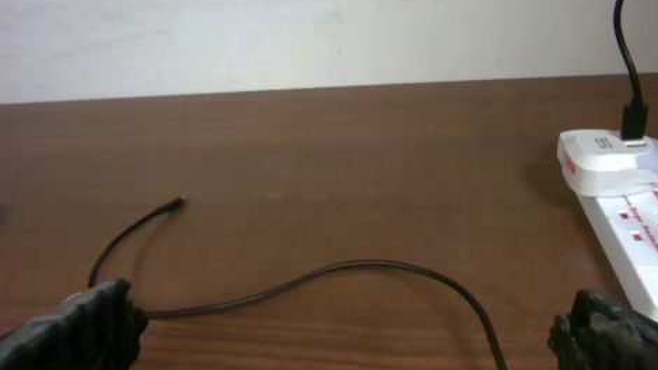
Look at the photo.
The side of the gripper that the black plug near x=634, y=117 is on is the right.
The horizontal offset in the image from the tool tip to the charger near x=359, y=264 is 2 mm to the right.
